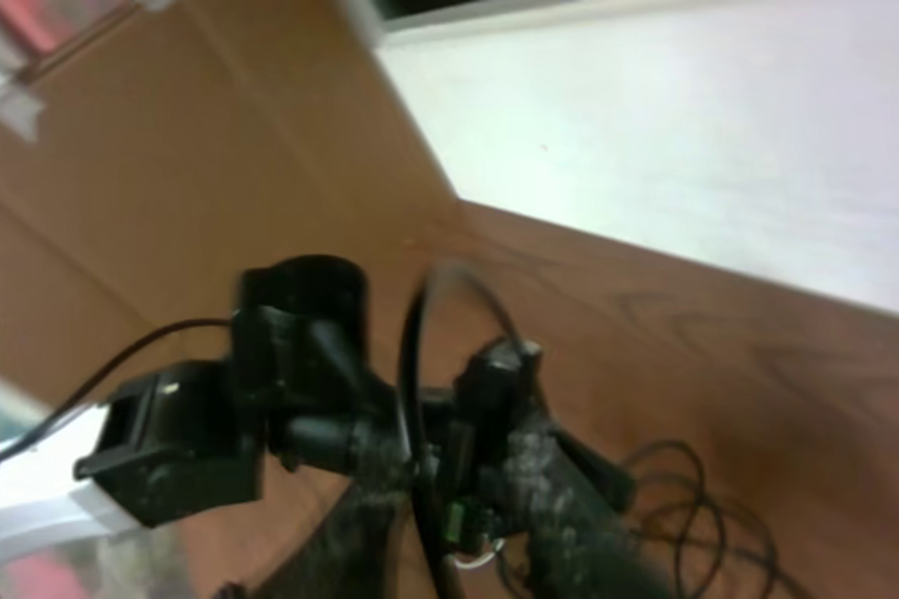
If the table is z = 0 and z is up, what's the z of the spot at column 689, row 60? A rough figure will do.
~29cm.
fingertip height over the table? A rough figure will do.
~48cm.
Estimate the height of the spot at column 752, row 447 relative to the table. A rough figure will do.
~0cm.
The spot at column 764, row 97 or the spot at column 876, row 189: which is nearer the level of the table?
The spot at column 876, row 189.
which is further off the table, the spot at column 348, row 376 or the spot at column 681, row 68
The spot at column 348, row 376.
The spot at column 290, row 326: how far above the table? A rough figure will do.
~44cm.
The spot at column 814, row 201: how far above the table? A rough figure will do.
~13cm.
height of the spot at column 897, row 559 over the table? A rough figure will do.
~0cm.
